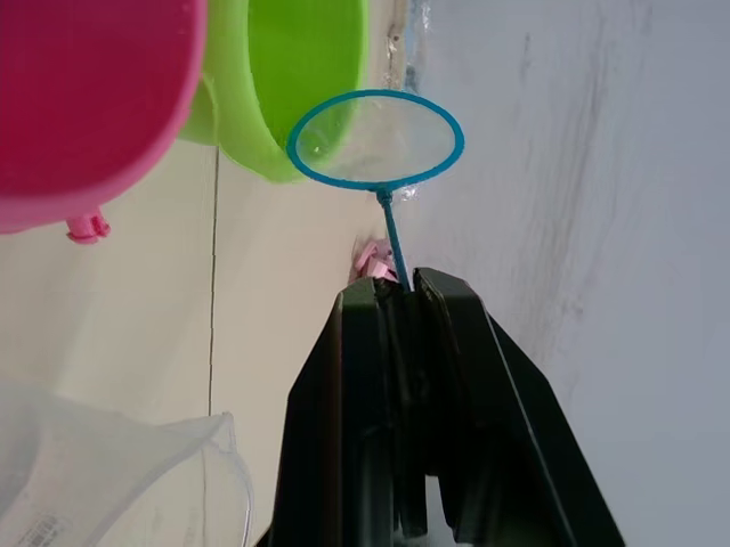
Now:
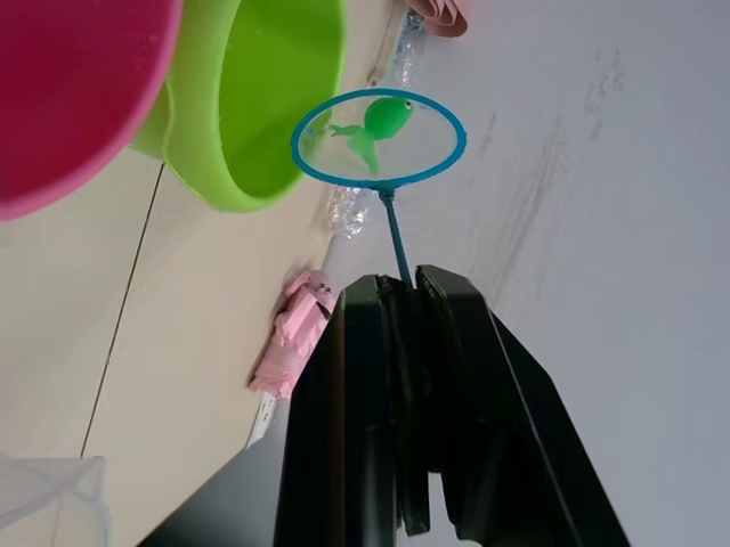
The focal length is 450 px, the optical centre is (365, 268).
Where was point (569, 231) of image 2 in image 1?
[641, 143]
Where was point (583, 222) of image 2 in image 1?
[655, 130]
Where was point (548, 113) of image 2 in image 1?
[589, 23]
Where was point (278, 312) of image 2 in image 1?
hidden
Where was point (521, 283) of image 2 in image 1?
[598, 211]
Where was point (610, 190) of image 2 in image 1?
[680, 87]
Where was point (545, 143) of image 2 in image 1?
[593, 56]
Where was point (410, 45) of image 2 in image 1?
out of view
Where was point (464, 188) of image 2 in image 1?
[515, 127]
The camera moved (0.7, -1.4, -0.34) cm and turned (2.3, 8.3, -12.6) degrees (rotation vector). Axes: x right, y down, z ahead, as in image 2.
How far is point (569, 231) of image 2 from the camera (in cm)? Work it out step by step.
Match in image 1: (641, 143)
Lens distortion: small
Without the rotation = (641, 143) rotated by (-2.3, -8.3, 12.6) degrees = (573, 222)
Shift in y = 222 - 231 = -9 px, too small to triangulate
Depth ≈ 64.5 cm
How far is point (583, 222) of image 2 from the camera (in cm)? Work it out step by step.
Match in image 1: (655, 130)
Lens distortion: small
Without the rotation = (655, 130) rotated by (-2.3, -8.3, 12.6) degrees = (587, 213)
Shift in y = 213 - 222 = -9 px, too small to triangulate
Depth ≈ 63.9 cm
